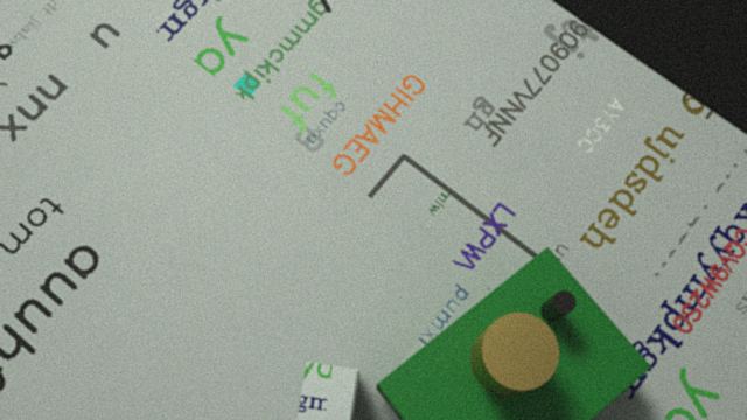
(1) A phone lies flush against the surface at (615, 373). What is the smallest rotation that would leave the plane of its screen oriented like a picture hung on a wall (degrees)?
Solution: 90 degrees
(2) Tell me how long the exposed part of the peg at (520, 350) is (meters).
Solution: 0.040m
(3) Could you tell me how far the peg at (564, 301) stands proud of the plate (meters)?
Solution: 0.026m
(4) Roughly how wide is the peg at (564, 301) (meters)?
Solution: 0.010m
